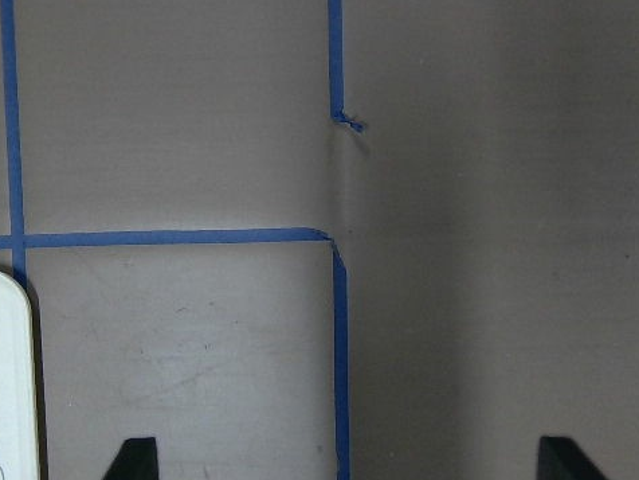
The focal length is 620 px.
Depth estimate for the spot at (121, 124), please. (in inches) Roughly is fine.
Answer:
18in.
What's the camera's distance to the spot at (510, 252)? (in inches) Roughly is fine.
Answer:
18in.
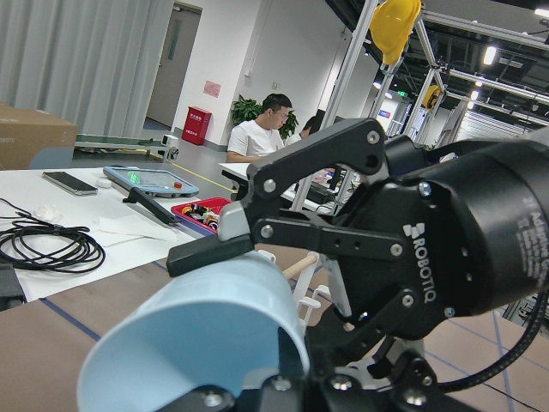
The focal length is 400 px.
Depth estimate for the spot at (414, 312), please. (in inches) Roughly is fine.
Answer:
7in.
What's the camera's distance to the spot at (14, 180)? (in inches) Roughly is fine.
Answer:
44in.
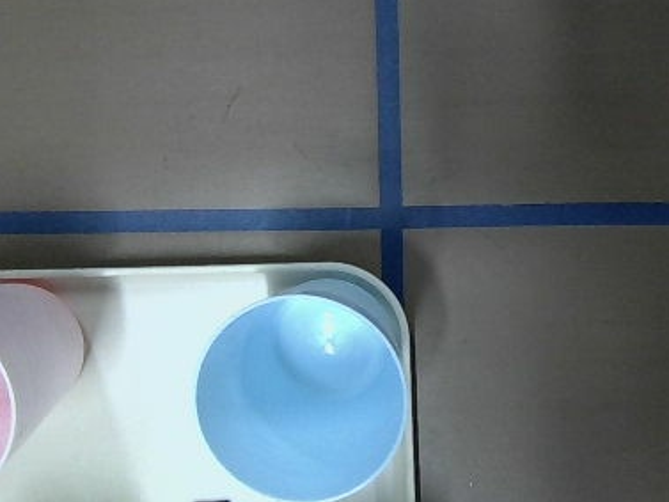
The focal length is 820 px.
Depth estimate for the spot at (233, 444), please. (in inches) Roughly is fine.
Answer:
12in.
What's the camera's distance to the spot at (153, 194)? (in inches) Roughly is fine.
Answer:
15in.
